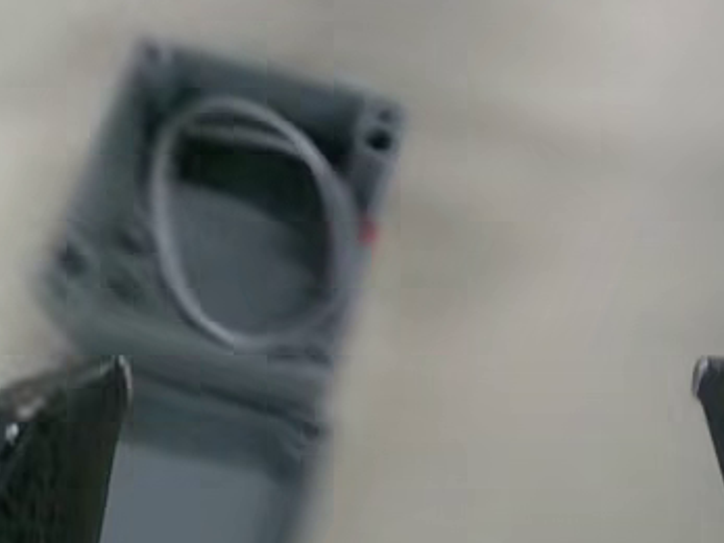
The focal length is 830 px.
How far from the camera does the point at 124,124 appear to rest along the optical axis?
8.47 inches

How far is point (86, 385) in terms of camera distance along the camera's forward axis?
0.086 m

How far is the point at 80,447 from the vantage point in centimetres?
8.2

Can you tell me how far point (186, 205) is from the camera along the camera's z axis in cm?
22.5

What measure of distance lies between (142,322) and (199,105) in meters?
0.060

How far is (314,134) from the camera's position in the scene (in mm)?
215

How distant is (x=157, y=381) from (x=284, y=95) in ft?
0.258

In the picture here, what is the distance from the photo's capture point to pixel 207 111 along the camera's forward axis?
220 millimetres

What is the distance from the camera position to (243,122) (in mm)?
220

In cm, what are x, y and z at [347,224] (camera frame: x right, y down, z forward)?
(-0.4, -1.2, 20.9)

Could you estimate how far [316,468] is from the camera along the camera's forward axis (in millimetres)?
203

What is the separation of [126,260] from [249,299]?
0.110 feet

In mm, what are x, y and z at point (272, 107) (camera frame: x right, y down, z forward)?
(-23, -42, 214)

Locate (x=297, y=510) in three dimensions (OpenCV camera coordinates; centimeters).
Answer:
(-1.6, 5.8, 19.8)

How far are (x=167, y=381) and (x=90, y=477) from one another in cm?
12.3

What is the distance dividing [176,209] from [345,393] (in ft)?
0.222

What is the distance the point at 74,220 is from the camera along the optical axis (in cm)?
20.3
